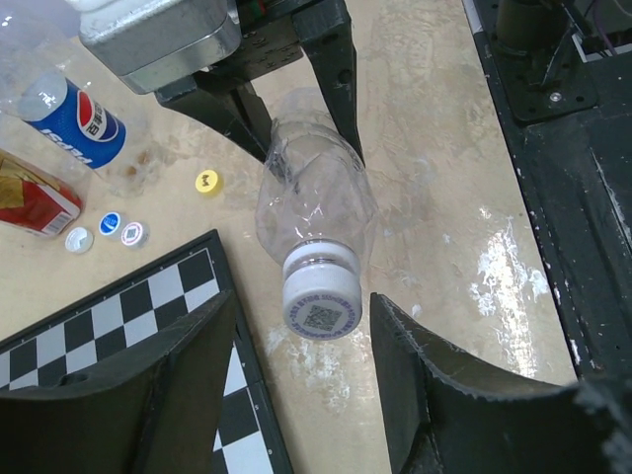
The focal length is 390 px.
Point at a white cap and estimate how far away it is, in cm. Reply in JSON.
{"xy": [323, 290], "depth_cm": 13.2}
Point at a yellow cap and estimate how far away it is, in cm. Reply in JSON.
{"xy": [209, 183], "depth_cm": 43.0}
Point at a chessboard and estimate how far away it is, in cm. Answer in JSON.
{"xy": [139, 305], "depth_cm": 38.5}
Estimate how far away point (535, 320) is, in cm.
30.4
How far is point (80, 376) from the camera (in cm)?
7.7
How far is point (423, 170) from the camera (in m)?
0.377
